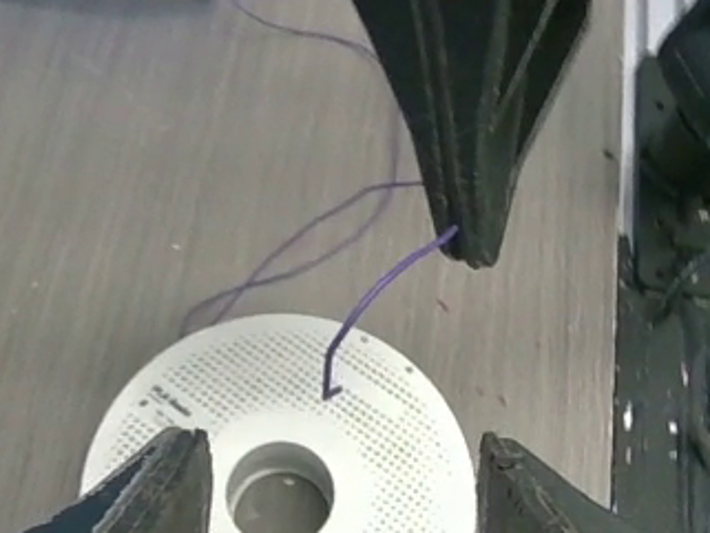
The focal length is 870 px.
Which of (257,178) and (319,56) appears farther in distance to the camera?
(319,56)

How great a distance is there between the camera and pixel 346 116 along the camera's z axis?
62.9cm

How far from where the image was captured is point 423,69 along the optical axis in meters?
0.21

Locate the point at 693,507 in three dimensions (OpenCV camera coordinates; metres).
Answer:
(0.202, 0.144, 0.505)

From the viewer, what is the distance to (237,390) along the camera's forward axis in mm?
455

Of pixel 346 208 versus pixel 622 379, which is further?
pixel 346 208

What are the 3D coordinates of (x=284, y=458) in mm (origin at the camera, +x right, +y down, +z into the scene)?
(-39, 106, 469)

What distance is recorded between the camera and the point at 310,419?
1.477ft

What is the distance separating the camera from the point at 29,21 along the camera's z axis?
2.143ft

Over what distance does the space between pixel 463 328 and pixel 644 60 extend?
0.26 metres

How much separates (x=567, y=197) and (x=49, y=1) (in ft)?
1.33

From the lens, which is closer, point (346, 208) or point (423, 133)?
point (423, 133)

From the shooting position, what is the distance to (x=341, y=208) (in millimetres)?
592

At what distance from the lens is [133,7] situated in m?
0.67

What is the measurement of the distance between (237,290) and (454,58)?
36.6 cm

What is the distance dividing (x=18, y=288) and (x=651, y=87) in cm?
46.3

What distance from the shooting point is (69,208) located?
0.58 metres
